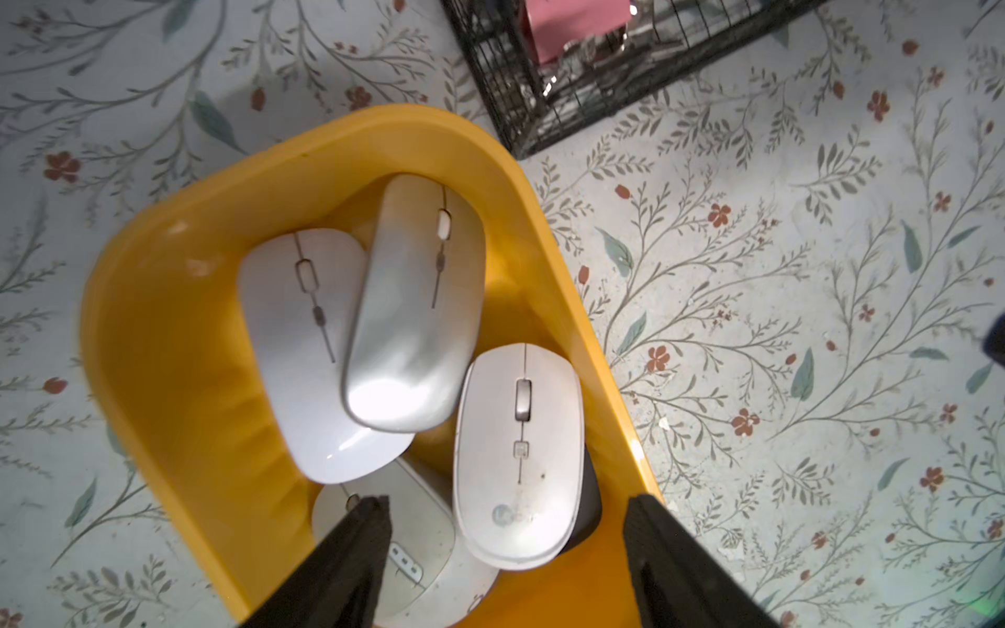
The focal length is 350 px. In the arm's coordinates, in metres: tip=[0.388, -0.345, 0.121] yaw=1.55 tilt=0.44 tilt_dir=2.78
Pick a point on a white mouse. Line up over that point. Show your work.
White mouse: pixel (519, 450)
Spot straight below the gripper: (480, 430)
Error right in the picture ≈ 0.016 m
Error up in the picture ≈ -0.008 m
Picture right, in the arm's axes = (cos(yaw), sin(yaw)) = (cos(1.55), sin(1.55)) = (0.021, 1.000)
Picture up, in the arm's axes = (-sin(yaw), cos(yaw)) = (-1.000, 0.021)
Move = error right × picture right + error up × picture up = 0.016 × (0.021, 1.000) + (-0.008) × (-1.000, 0.021) = (0.008, 0.016) m
Target = tip + move = (0.388, -0.345) + (0.008, 0.016) = (0.396, -0.329) m
Distance to move = √(0.008² + 0.016²) = 0.018 m
Lined up before moving (within 0.02 m)? 0.018 < 0.02, so yes
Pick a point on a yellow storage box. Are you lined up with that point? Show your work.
Yellow storage box: pixel (162, 336)
Spot straight below the gripper: (480, 430)
Error right in the picture ≈ -0.126 m
Error up in the picture ≈ 0.040 m
Picture right, in the arm's axes = (cos(yaw), sin(yaw)) = (cos(1.55), sin(1.55)) = (0.021, 1.000)
Picture up, in the arm's axes = (-sin(yaw), cos(yaw)) = (-1.000, 0.021)
Move = error right × picture right + error up × picture up = -0.126 × (0.021, 1.000) + 0.040 × (-1.000, 0.021) = (-0.043, -0.125) m
Target = tip + move = (0.388, -0.345) + (-0.043, -0.125) = (0.345, -0.470) m
Distance to move = √((-0.043)² + (-0.125)²) = 0.132 m
Lined up (within 0.02 m)? 0.132 ≥ 0.02, so no
